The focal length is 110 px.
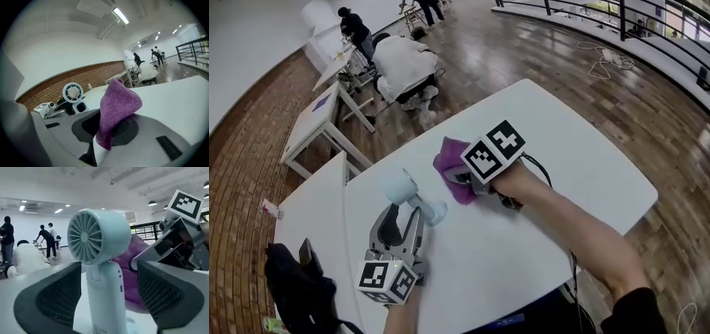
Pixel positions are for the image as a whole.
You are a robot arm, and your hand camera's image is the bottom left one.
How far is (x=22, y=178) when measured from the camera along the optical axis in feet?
8.506

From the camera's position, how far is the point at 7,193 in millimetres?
2492

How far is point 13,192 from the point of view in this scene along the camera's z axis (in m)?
2.586

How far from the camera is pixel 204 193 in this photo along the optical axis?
4.531 metres

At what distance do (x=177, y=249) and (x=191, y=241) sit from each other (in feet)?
0.099

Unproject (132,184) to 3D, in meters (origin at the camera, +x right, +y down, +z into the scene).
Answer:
(1.439, -3.217, 4.929)

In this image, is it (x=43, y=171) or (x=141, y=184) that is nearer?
(x=43, y=171)

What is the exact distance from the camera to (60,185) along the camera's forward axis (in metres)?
3.456

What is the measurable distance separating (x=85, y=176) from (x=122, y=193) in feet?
7.556

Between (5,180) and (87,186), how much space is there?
3006 millimetres

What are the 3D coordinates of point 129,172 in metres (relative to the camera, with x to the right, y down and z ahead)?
(1.047, -3.105, 3.821)

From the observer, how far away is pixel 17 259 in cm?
139.7

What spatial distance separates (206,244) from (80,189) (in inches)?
181.53

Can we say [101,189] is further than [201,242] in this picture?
Yes

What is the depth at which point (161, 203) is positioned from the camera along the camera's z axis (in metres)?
5.615

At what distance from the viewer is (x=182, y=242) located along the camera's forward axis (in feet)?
0.621

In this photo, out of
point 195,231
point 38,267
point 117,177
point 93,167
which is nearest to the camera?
point 195,231
